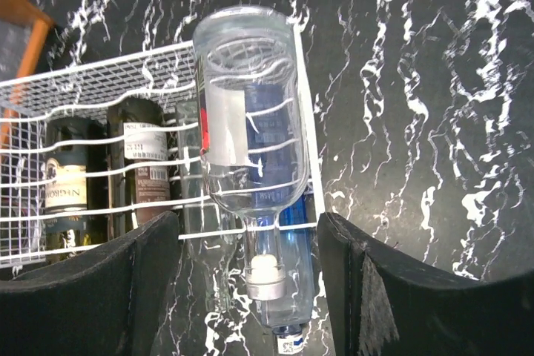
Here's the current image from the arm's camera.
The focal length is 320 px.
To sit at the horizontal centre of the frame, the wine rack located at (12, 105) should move right.
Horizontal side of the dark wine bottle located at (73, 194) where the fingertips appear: right
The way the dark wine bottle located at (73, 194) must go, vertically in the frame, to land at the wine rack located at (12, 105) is up.
